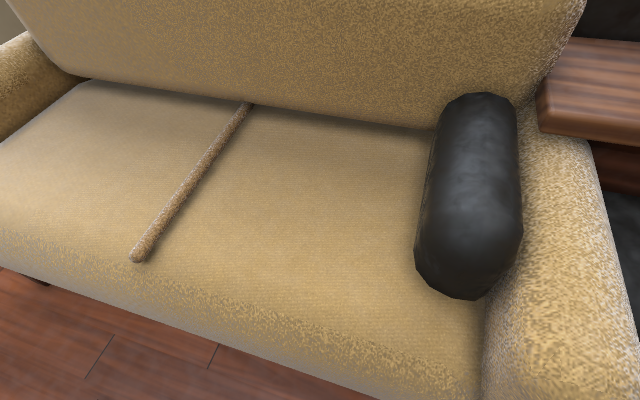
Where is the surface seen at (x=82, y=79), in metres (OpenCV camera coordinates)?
(-0.832, -0.422, 1.154)

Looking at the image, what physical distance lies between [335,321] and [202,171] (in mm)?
469

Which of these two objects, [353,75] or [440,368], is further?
[353,75]

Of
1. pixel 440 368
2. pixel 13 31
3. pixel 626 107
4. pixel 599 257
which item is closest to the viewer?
pixel 599 257

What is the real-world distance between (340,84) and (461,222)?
0.444m

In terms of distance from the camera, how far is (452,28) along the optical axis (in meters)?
0.612

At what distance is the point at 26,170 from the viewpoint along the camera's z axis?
0.861 m

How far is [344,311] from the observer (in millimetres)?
593

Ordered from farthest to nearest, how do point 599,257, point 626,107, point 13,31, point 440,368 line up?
point 13,31 > point 626,107 > point 440,368 > point 599,257

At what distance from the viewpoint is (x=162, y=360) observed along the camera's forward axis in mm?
977

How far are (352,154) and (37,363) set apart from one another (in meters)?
1.123

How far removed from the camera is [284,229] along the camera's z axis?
702mm

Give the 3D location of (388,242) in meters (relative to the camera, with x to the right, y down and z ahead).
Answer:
(0.139, 0.086, 0.668)

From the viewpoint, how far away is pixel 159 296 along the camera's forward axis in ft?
2.209

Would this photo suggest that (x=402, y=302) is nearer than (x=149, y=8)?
Yes

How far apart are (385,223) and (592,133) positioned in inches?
15.84

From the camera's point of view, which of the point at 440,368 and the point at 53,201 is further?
the point at 53,201

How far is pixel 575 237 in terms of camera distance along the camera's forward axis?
48.6cm

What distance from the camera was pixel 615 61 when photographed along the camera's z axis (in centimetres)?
67.1

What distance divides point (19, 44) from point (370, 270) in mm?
1235

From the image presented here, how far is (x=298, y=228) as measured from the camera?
701mm

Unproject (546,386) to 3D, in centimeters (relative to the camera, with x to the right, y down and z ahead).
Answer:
(27.6, 22.7, 40.2)

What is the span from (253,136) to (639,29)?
2.944ft
